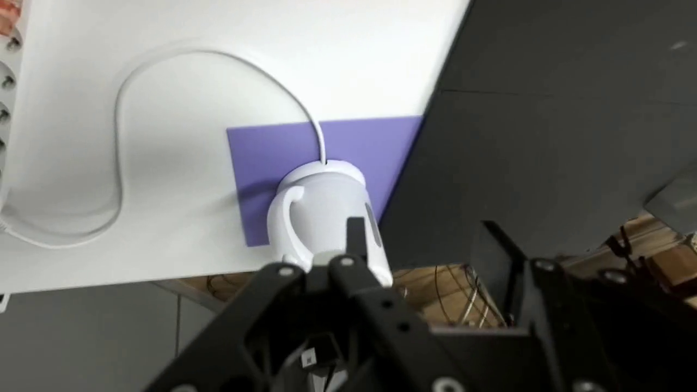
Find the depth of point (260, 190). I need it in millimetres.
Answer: 575 millimetres.
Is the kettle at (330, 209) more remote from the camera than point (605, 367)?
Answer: Yes.
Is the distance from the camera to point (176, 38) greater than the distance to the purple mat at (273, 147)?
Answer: No.
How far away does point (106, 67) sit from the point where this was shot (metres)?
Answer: 0.395 metres.
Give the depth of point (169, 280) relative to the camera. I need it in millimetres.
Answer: 1872 millimetres.
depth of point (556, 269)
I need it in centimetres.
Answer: 12.3 centimetres.
